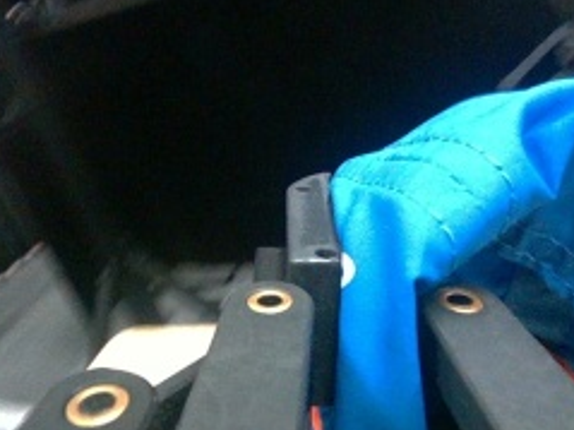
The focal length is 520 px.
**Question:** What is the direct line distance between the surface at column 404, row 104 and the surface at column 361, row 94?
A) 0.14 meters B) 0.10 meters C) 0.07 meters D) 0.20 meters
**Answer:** B

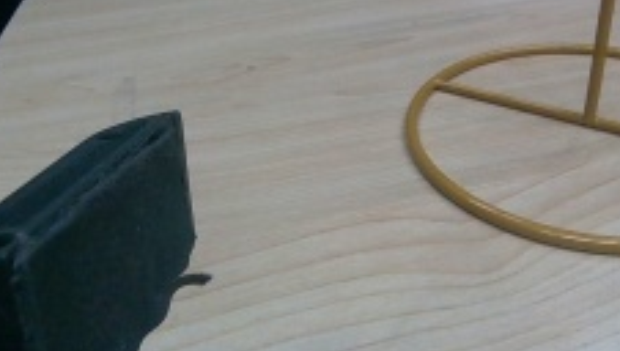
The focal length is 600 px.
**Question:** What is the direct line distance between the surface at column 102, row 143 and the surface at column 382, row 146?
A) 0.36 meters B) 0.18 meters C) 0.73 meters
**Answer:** B

